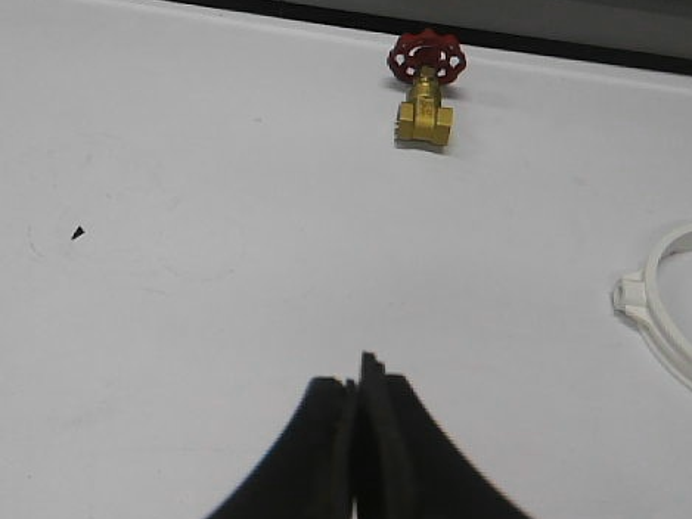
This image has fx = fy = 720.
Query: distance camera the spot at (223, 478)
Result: 32.1 centimetres
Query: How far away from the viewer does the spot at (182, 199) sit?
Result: 42.1 centimetres
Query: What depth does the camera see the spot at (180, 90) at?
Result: 48.0 centimetres
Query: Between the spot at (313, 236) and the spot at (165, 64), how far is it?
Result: 17.8 centimetres
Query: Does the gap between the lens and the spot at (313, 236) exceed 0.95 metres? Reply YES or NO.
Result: NO
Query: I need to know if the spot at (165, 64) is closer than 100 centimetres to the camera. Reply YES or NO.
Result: YES
